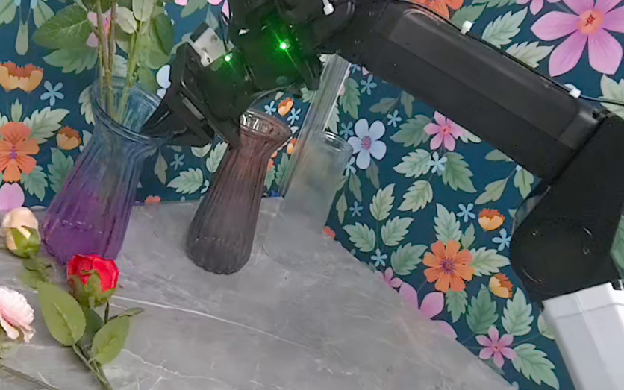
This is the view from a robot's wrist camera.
which one closer to camera, the spot at 362,280 or the spot at 607,156?
Answer: The spot at 607,156.
Checking: how far is the spot at 429,236 from my camera right now? Roughly is fine. Write numbers in words.
Answer: Nine hundred fifty-three millimetres.
From this vantage point, how far off is the spot at 148,357? Roughly is fine. Write numbers in words.
Answer: Five hundred twenty-seven millimetres.
Tell me the distance from the viewpoint to the spot at 145,44. Roughly is fine. Write numbers in words.
Answer: Five hundred eight millimetres.
Give me the depth of the spot at 217,357. Roughly is fine. Write numbers in words.
Answer: Five hundred seventy-six millimetres.
What distance is there between the spot at 145,44 and the spot at 148,357? Roughly is fine. Write numbers in words.
Answer: Three hundred sixteen millimetres.
Quick one: depth of the spot at 133,145? Roughly is fine. Write numbers in words.
Answer: Five hundred thirty-two millimetres.
